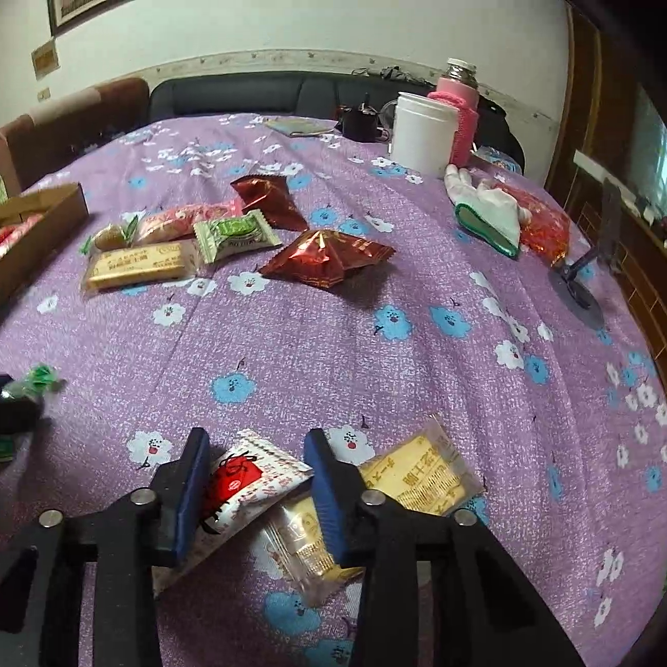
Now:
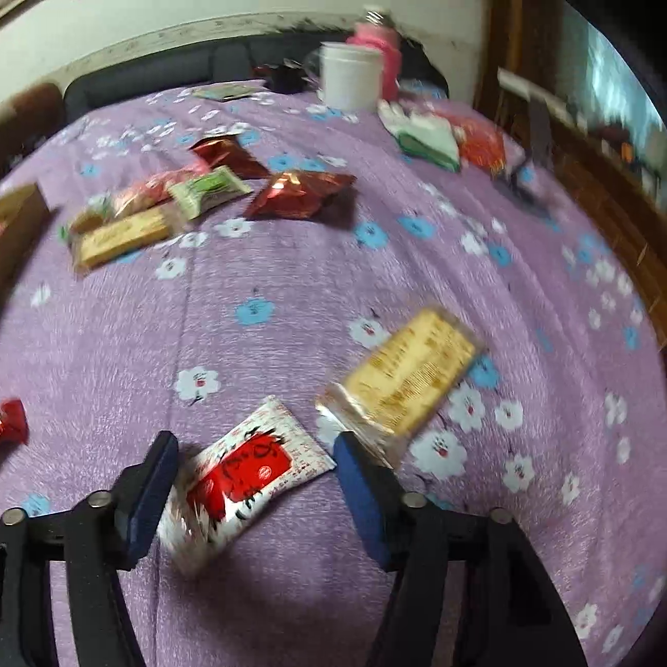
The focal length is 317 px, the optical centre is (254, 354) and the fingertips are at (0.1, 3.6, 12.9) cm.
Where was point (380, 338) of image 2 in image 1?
[361, 455]
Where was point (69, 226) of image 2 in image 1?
[93, 240]
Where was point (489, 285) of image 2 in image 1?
[512, 408]
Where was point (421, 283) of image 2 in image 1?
[433, 393]
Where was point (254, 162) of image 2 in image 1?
[293, 211]
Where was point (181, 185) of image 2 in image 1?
[207, 223]
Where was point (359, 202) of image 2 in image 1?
[391, 280]
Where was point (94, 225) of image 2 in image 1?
[114, 245]
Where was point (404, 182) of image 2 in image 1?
[450, 263]
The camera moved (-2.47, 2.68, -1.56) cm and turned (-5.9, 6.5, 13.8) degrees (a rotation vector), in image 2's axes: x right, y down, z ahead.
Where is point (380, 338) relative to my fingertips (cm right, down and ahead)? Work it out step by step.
Same point in image 1: (361, 455)
Lens distortion: too large to triangulate
Depth ≈ 14.7 cm
Right of the camera ≈ 6.2 cm
Down from the camera ≈ -0.8 cm
Offset = (right, down, depth) − fingertips = (6.2, -0.8, 14.7) − (0.1, 3.6, 12.9) = (6.1, -4.4, 1.8) cm
Is that point where the fingertips would close? no
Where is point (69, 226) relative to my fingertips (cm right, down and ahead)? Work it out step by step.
Same point in image 1: (93, 240)
Lens distortion: too large to triangulate
Depth ≈ 21.2 cm
Right of the camera ≈ -15.2 cm
Down from the camera ≈ -10.5 cm
Offset = (right, down, depth) − fingertips = (-15.2, -10.5, 21.2) − (0.1, 3.6, 12.9) = (-15.3, -14.1, 8.3) cm
Is that point where the fingertips would close? no
